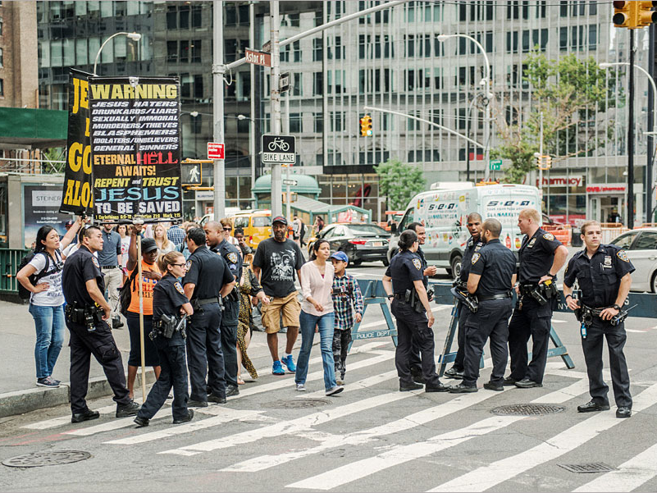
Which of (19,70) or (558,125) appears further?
(19,70)

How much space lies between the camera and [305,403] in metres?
9.09

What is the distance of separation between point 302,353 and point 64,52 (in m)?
72.8

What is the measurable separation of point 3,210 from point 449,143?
5438 centimetres

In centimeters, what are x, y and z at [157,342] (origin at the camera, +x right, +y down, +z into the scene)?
(-168, 94, 816)

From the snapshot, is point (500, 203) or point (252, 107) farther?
point (252, 107)

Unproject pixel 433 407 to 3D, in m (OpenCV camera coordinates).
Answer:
(1.11, 1.70, 8.81)

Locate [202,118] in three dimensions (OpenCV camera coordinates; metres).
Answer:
(-11.60, -11.75, 76.24)

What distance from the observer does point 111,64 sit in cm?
7580

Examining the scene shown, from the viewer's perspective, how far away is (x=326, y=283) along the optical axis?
968cm

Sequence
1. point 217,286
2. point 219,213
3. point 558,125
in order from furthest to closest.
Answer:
point 558,125
point 219,213
point 217,286

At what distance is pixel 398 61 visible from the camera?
71.3 m

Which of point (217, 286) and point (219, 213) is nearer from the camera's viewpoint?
point (217, 286)

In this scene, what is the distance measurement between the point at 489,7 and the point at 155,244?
64.4 metres

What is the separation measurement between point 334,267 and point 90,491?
4.71m

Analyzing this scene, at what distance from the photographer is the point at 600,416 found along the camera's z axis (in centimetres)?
820

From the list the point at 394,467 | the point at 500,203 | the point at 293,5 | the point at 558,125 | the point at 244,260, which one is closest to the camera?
the point at 394,467

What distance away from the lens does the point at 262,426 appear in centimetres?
803

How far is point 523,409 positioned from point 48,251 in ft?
18.2

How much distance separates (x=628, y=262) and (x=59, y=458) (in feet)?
18.7

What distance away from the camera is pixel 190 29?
2989 inches

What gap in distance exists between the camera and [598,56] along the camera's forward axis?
64.6m

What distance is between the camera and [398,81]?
71.7 m
